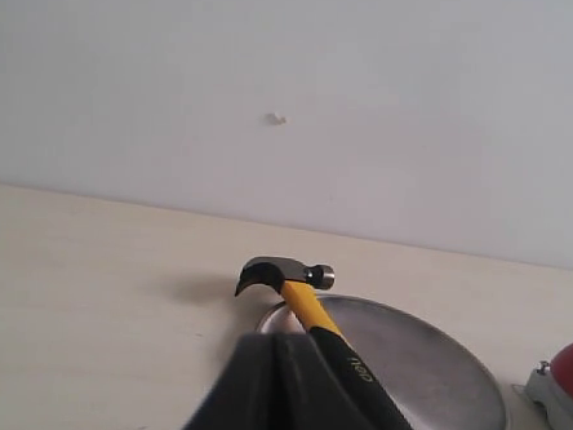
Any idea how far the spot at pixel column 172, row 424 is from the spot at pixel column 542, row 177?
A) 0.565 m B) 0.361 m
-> A
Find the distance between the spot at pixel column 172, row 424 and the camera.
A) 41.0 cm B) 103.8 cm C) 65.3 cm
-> A
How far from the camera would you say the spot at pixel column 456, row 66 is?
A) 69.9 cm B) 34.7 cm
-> A
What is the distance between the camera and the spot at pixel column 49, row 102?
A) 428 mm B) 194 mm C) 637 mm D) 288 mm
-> C
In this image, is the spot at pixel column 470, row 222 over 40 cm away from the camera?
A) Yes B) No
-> A
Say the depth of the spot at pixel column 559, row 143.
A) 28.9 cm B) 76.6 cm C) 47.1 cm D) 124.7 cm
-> B
